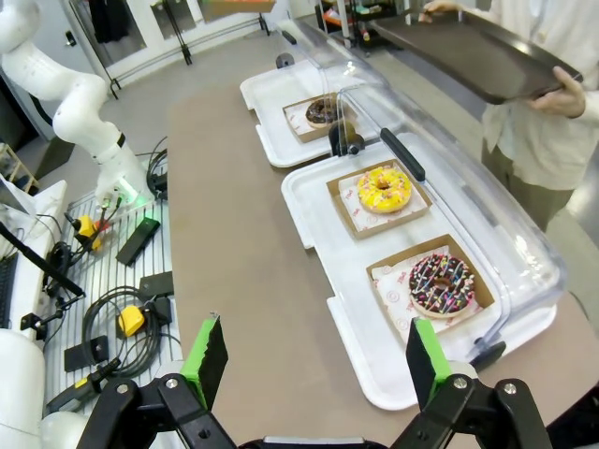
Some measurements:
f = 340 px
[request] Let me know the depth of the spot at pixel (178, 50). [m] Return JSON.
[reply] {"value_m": 4.0}
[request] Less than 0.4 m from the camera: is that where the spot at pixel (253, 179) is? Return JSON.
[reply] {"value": false}
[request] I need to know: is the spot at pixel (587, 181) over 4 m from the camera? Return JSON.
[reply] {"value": false}
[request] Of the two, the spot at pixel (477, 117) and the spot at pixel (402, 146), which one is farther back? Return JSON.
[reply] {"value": "spot at pixel (477, 117)"}
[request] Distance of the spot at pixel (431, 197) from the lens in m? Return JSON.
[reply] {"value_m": 0.3}
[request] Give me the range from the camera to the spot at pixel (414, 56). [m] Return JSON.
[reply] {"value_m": 2.7}
